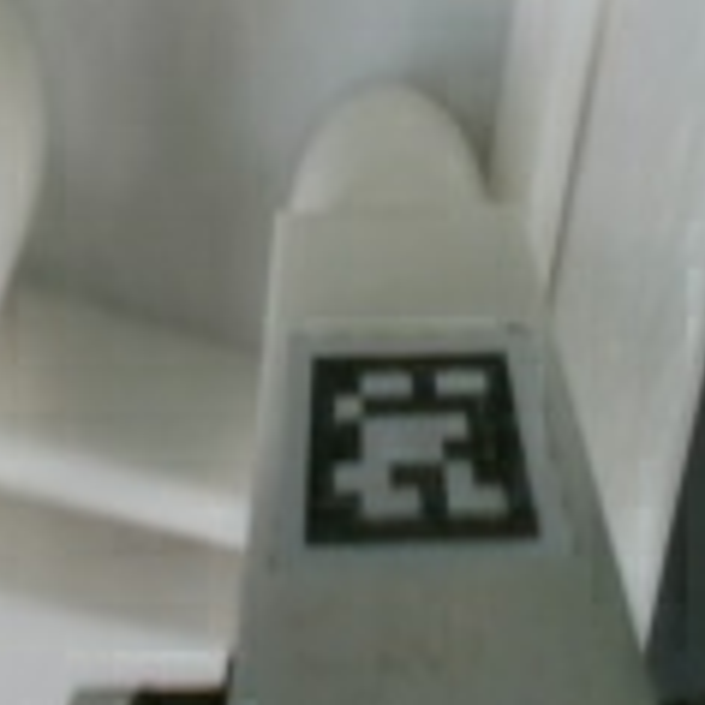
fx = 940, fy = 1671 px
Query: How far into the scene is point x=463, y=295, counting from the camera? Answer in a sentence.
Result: The distance between the camera and point x=463, y=295 comes out to 95 mm.
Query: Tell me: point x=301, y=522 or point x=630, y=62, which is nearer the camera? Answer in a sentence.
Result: For point x=301, y=522 versus point x=630, y=62, closer to the camera is point x=301, y=522.
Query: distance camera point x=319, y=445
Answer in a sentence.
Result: Seen from the camera, point x=319, y=445 lies at a depth of 83 mm.
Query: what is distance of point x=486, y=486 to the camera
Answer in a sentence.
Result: The distance between the lens and point x=486, y=486 is 79 mm.
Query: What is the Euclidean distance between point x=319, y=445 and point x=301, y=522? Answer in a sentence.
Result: The distance separating point x=319, y=445 and point x=301, y=522 is roughly 6 mm.
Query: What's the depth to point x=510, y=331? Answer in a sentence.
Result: Relative to the camera, point x=510, y=331 sits at a depth of 91 mm.
